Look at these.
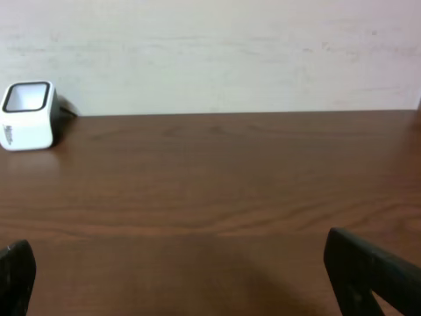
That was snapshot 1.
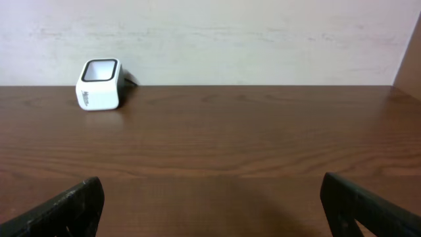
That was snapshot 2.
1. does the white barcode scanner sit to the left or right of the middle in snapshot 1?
left
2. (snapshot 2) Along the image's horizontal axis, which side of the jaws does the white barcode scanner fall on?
left
